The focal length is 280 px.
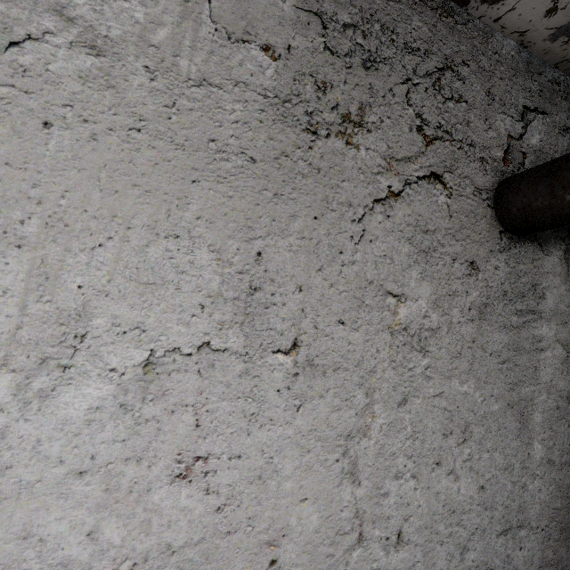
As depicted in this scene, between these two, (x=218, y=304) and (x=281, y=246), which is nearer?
(x=218, y=304)

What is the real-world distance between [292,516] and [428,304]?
6.23 feet

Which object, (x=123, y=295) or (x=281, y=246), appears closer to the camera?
(x=123, y=295)

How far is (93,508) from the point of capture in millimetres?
1607

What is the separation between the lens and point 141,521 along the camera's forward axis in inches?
66.0

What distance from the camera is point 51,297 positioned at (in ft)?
5.25

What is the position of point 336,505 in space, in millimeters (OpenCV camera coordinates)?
(370, 1592, 2059)

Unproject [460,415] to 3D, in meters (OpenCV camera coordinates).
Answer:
(1.51, 1.13, 2.46)

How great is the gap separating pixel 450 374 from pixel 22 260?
10.3ft

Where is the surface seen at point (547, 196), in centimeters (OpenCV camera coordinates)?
(214, -72, 232)

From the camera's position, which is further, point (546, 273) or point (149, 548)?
point (546, 273)

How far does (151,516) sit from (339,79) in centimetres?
330

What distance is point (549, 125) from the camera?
3.06 m

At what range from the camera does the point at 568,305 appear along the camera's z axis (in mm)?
2988

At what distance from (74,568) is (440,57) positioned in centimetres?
459

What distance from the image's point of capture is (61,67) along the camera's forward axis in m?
1.68

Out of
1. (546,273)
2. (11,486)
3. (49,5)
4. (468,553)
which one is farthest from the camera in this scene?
(546,273)

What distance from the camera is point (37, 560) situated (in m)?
1.52

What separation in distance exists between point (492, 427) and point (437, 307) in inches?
48.3

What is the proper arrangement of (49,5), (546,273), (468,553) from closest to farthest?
(49,5)
(468,553)
(546,273)

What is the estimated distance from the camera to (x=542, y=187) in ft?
7.69

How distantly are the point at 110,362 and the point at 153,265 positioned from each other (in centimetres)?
62

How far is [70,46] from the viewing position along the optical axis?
1.70 m
